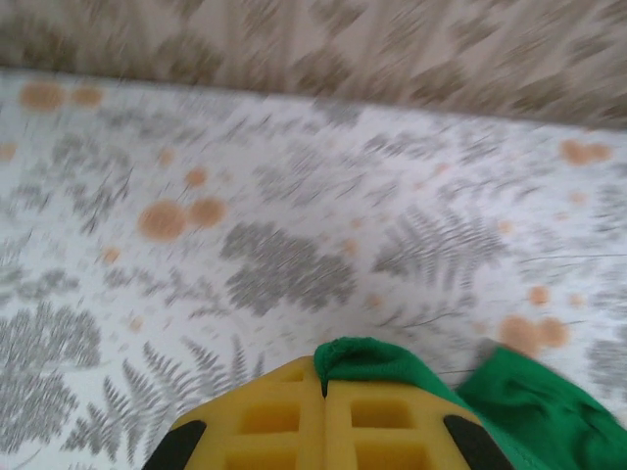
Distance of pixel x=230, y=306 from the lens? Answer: Roughly 33.8 centimeters from the viewpoint.
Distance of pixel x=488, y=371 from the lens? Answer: Roughly 36.0 centimeters from the viewpoint.
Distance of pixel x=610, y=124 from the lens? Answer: Roughly 52.7 centimeters from the viewpoint.
